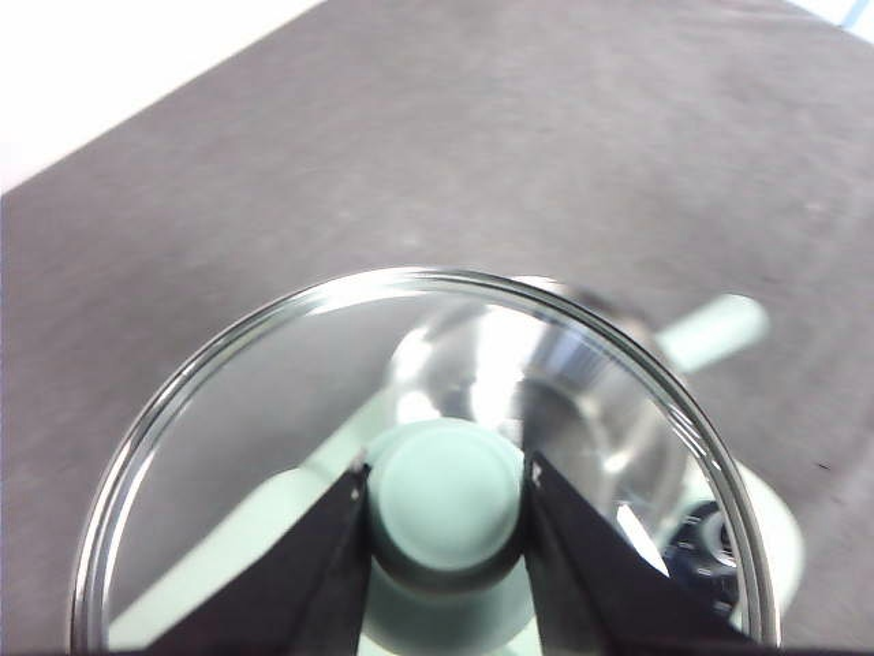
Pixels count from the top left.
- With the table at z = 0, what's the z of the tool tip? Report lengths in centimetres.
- Approximately 31.1 cm.
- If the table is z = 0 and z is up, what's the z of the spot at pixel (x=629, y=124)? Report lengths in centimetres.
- Approximately 0.0 cm.
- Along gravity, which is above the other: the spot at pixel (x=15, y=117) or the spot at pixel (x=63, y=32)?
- The spot at pixel (x=63, y=32).
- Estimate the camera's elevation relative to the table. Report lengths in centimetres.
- Approximately 43.3 cm.
